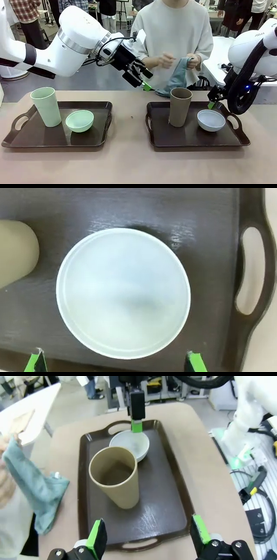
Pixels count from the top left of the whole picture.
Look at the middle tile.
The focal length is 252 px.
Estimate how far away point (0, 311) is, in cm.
30.7
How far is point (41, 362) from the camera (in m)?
0.128
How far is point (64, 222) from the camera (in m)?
0.255
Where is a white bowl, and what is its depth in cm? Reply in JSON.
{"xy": [122, 293], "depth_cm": 25.6}
